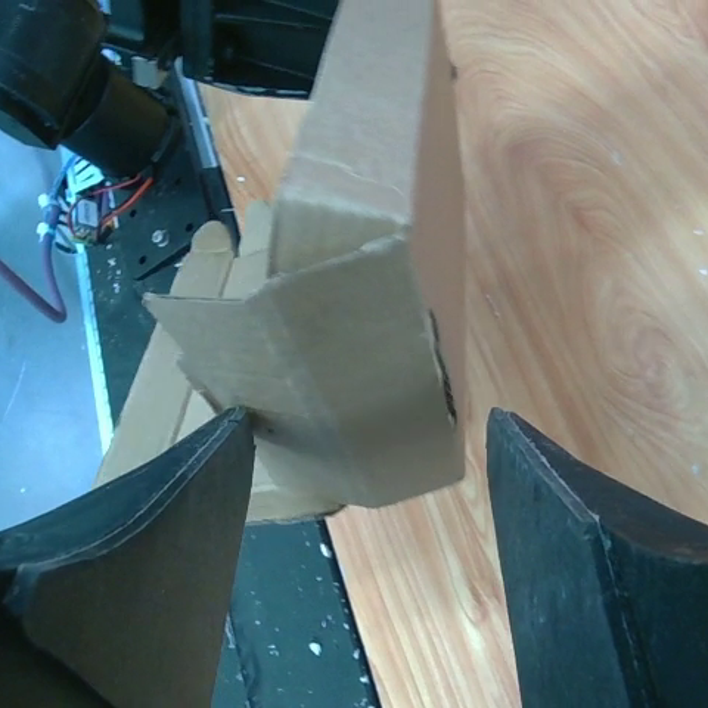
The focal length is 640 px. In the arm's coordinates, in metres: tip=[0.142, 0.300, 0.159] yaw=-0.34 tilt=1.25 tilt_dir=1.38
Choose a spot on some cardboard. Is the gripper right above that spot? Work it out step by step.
Cardboard: at (329, 350)
Spot straight below the gripper: (342, 426)
Gap right in the image ≈ 0.011 m (as if seen from straight overhead; perspective puts the point's pixel left of the landing spot)
Gap up in the image ≈ 0.009 m
Image right, in the arm's axes = (cos(yaw), sin(yaw)) = (cos(-0.34), sin(-0.34)) = (0.943, -0.333)
Image up, in the arm's axes = (-sin(yaw), cos(yaw)) = (0.333, 0.943)
Move = gap right · image right + gap up · image up = 0.011 · (0.943, -0.333) + 0.009 · (0.333, 0.943) = (0.013, 0.005) m
Goal = tip + move = (0.142, 0.300) + (0.013, 0.005) = (0.155, 0.305) m
Distance to move = √(0.013² + 0.005²) = 0.014 m
Lined up (within 0.02 m)? 0.014 < 0.02, so yes
